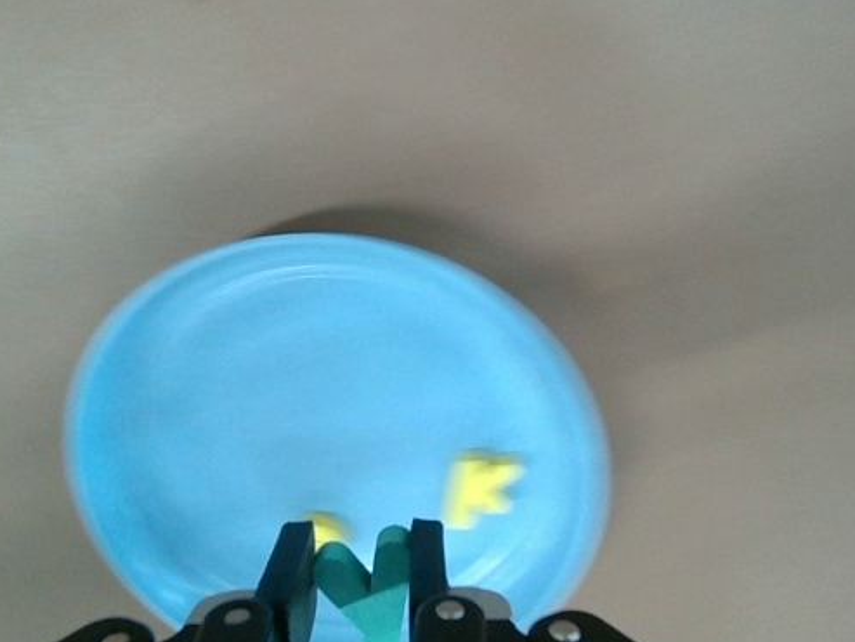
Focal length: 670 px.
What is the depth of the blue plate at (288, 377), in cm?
25.5
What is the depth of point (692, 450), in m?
0.260
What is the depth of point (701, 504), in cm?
26.8
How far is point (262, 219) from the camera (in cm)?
24.0
